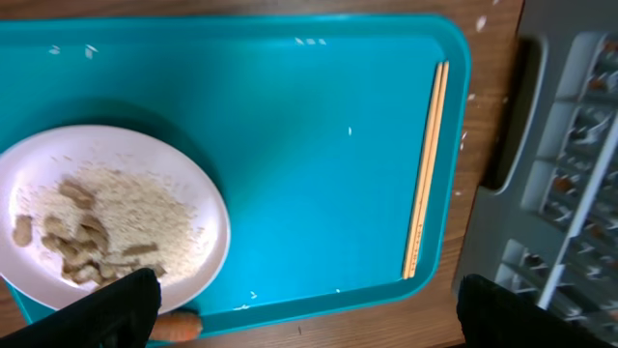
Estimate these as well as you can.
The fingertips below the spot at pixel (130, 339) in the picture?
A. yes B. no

B. no

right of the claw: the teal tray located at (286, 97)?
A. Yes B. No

B. No

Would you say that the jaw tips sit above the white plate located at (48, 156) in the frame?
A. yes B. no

B. no

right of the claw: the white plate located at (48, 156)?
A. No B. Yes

A. No

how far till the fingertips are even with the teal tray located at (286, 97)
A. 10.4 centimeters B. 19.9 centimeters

B. 19.9 centimeters

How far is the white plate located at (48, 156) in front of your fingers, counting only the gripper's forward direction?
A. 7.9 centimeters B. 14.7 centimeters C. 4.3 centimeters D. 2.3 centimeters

B. 14.7 centimeters

